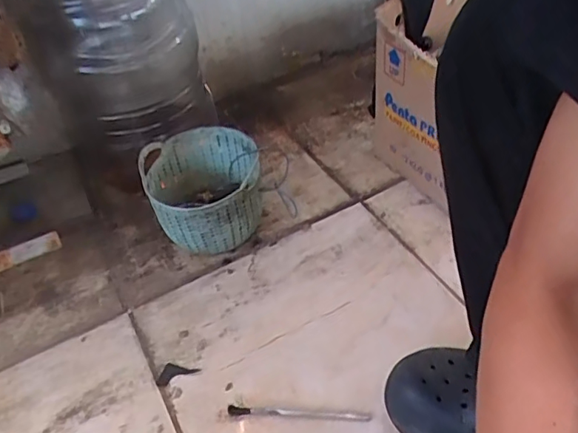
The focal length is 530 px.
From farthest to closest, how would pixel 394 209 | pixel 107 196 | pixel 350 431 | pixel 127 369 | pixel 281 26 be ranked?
1. pixel 281 26
2. pixel 107 196
3. pixel 394 209
4. pixel 127 369
5. pixel 350 431

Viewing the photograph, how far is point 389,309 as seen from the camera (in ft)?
2.41

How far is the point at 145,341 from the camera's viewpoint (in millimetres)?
725

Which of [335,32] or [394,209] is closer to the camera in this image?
[394,209]

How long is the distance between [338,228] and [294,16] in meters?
0.53

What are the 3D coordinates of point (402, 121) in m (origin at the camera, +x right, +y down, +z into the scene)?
(0.176, -0.148, 0.829)

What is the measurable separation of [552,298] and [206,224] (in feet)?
1.68

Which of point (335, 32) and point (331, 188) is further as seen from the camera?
point (335, 32)

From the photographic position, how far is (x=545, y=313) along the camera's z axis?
12.81 inches

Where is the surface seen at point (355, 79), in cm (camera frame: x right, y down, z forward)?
(13.8, -28.5, 110.5)

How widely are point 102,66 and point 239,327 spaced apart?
0.41 m

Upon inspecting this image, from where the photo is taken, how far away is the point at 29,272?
82.0cm

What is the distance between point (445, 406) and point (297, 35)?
32.60 inches

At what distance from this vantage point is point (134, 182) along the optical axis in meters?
0.92

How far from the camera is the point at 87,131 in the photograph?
0.83m

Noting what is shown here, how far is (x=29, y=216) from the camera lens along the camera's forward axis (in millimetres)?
906

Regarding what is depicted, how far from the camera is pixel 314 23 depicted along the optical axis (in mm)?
1131

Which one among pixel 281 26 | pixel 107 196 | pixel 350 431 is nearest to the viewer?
pixel 350 431

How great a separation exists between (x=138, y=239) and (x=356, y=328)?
0.39 meters

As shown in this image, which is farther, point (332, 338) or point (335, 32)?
point (335, 32)

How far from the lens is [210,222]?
0.75m

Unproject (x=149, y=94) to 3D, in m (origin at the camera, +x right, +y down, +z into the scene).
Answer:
(-0.209, -0.183, 0.797)

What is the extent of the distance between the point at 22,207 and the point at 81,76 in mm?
291
